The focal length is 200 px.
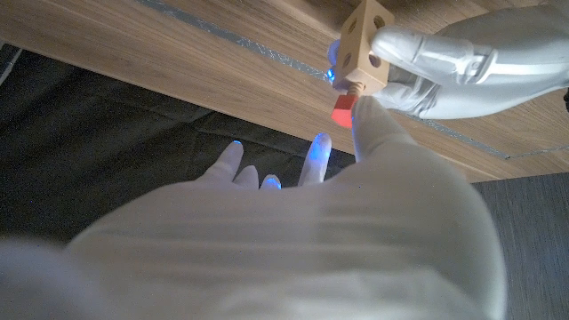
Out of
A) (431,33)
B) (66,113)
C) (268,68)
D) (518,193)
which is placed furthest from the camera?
(518,193)

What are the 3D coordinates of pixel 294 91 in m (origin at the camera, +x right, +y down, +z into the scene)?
(0.013, -0.147, 0.415)

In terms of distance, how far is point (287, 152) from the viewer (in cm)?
60.6

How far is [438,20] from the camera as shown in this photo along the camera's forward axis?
0.813 feet

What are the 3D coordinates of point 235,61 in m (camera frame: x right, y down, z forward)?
(-0.096, -0.176, 0.358)

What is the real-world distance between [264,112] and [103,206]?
403 millimetres

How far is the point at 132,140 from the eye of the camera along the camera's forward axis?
460 mm

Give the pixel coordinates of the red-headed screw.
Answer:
(342, 108)

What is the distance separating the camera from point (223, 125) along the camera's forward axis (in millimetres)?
542

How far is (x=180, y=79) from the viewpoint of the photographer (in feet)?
1.41

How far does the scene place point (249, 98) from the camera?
458 millimetres

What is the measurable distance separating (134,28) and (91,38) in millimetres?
110

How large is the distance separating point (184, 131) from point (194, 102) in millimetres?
72

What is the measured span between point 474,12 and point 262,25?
0.863 feet

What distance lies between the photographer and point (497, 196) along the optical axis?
1.53 meters

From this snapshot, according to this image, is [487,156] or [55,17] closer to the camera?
[55,17]

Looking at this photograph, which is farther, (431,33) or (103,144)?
(103,144)

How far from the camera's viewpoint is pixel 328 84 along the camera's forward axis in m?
0.38
